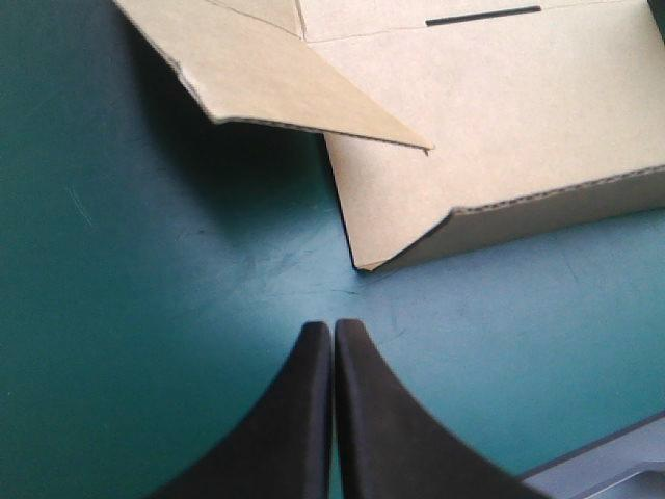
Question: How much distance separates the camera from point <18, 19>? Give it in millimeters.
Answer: Somewhere near 205 millimeters.

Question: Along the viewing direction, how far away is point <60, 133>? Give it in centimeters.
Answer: I'd estimate 19.8 centimeters.

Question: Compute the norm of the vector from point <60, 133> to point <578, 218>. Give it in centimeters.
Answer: My estimate is 20.8 centimeters.

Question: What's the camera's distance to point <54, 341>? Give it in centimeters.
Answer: About 18.4 centimeters from the camera.

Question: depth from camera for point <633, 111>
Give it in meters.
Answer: About 0.242 meters from the camera.

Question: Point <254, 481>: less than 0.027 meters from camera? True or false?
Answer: False.

